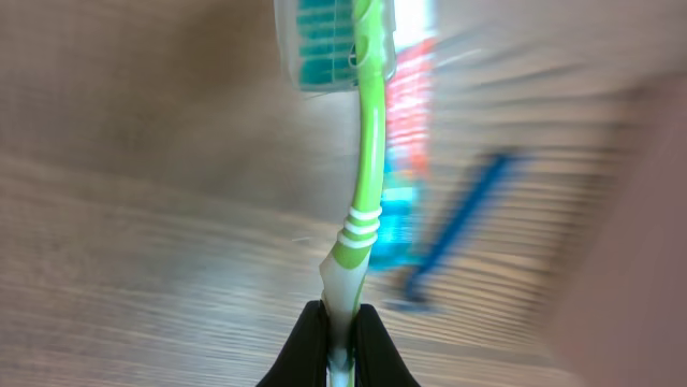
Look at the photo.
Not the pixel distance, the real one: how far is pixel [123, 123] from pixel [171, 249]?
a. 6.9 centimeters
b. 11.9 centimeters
a.
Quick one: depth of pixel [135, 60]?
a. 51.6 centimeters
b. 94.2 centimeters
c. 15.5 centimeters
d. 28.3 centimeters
c.
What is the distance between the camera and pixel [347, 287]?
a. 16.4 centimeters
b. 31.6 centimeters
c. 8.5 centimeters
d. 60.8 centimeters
c.
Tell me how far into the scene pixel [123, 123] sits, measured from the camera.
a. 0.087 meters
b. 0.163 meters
b.
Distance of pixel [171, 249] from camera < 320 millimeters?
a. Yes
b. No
a.
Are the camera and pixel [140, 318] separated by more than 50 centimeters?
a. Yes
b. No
b.
